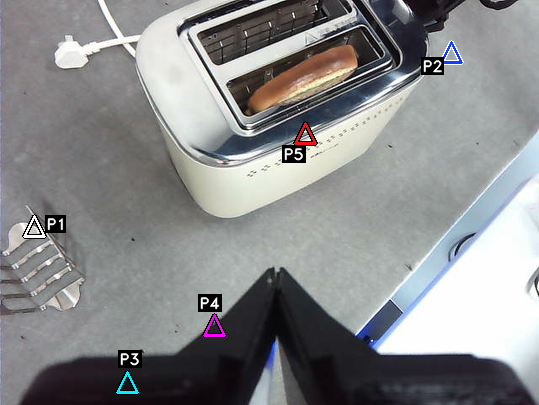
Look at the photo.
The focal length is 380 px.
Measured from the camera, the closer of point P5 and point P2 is point P5.
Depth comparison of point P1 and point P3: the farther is point P1.
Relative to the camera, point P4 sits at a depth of 0.091 m.
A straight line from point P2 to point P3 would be 0.650 m long.
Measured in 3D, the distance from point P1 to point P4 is 0.435 m.
